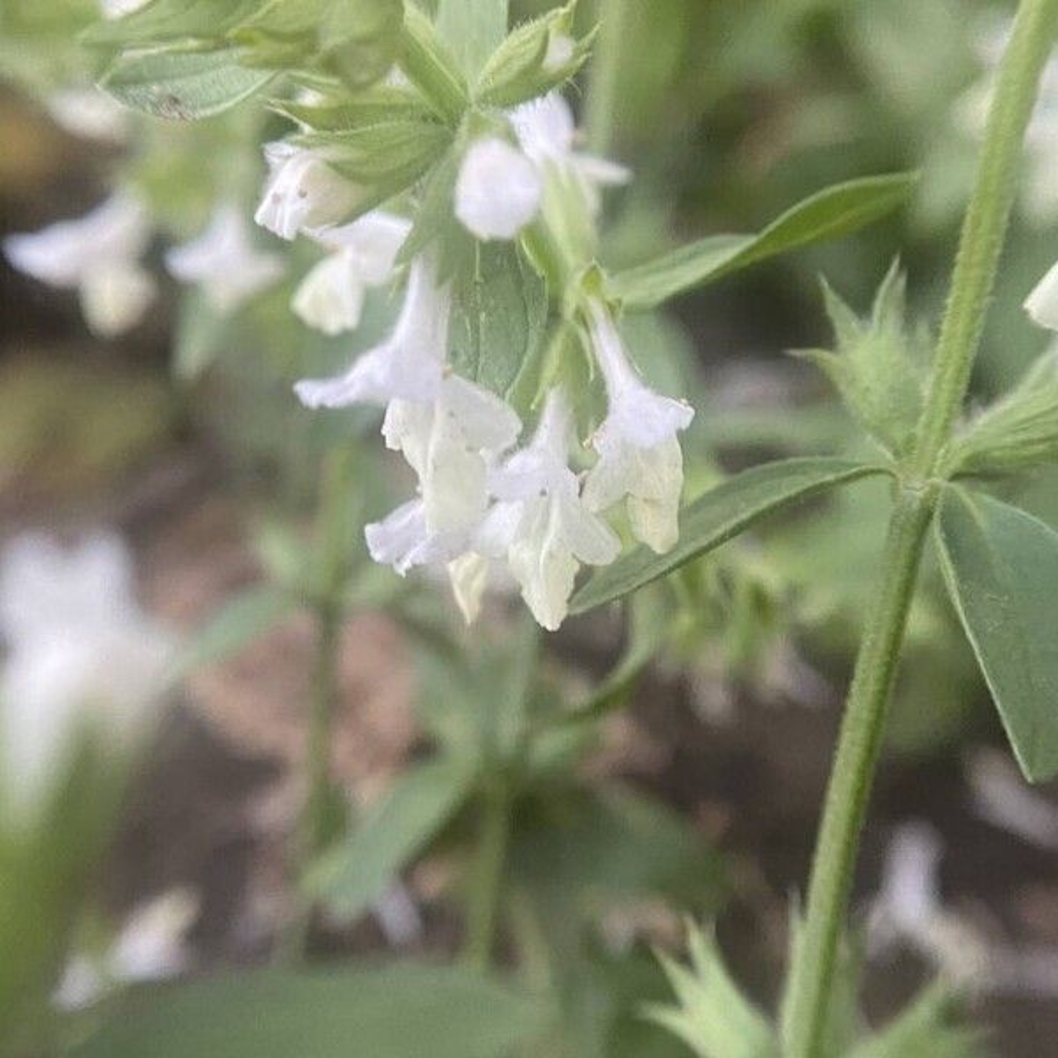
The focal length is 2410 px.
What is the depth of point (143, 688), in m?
0.195
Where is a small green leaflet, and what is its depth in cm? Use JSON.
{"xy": [722, 521], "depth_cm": 14.5}
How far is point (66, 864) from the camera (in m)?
0.180
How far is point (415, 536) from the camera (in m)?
0.140
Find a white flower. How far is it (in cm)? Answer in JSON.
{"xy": [635, 443], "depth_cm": 13.7}
